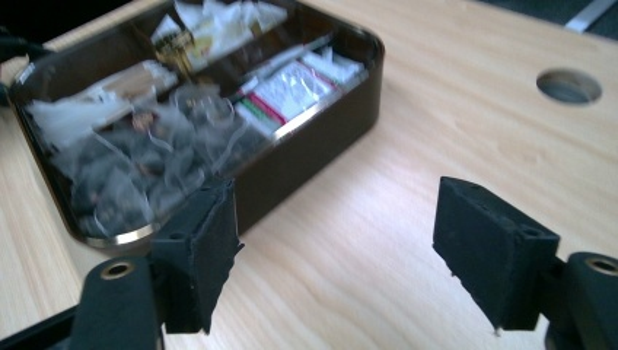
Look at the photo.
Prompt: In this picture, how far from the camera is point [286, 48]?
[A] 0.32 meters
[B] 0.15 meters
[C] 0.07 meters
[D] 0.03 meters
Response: A

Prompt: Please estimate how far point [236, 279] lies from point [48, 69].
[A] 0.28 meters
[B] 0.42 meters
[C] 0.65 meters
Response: A

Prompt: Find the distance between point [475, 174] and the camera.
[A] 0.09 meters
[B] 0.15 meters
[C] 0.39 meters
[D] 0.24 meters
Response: D

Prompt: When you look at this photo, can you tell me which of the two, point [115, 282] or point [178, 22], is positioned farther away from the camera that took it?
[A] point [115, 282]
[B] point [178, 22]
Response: B

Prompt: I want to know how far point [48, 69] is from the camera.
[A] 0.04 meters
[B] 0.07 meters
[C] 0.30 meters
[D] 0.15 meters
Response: C

